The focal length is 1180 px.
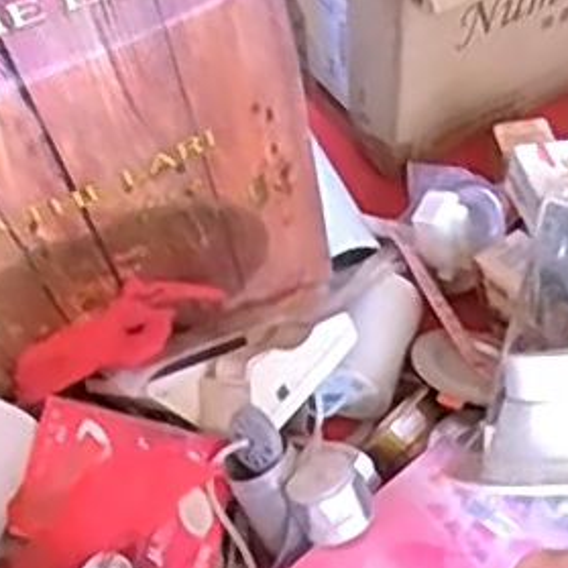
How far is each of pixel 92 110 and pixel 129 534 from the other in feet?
1.072

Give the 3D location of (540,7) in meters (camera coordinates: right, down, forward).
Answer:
(0.235, -0.253, 1.055)

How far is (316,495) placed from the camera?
0.812m

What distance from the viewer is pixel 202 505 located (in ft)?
2.802

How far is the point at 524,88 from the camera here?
1124 millimetres

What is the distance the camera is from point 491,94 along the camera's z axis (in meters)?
1.104

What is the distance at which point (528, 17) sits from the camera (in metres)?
1.055

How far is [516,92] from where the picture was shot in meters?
1.124

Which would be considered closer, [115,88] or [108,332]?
[115,88]

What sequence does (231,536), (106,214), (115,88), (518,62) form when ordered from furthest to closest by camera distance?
(518,62)
(231,536)
(106,214)
(115,88)

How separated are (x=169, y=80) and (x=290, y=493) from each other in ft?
1.012

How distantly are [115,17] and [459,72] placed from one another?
0.510 metres

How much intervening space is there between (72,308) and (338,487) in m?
0.223

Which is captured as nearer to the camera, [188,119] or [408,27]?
[188,119]

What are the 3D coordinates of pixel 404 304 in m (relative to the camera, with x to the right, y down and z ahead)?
(0.098, 0.017, 0.959)

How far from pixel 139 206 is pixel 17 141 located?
11.8 cm

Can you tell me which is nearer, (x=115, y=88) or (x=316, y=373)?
(x=115, y=88)

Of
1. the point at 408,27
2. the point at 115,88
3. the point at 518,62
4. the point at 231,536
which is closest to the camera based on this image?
the point at 115,88

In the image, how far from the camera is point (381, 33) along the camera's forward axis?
3.254 ft

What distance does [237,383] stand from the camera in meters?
0.854

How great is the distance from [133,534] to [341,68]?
1.600ft

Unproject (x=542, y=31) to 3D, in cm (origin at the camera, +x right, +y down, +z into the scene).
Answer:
(24.2, -23.6, 108.0)

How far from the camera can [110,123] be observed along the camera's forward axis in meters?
0.673
